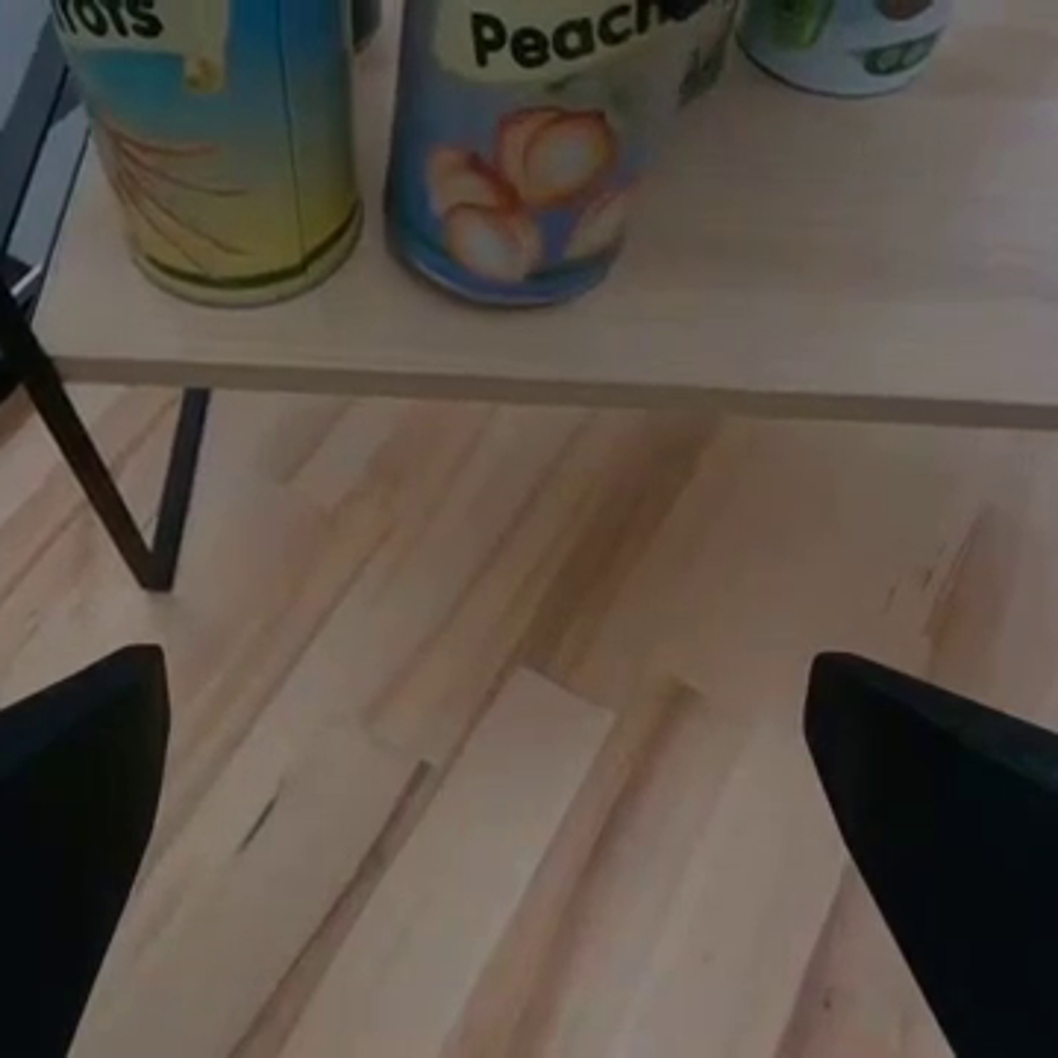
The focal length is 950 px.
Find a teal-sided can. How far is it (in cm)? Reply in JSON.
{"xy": [539, 77], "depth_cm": 19.8}
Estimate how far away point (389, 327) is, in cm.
25.4
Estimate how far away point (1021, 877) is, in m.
0.08
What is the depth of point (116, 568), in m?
0.38
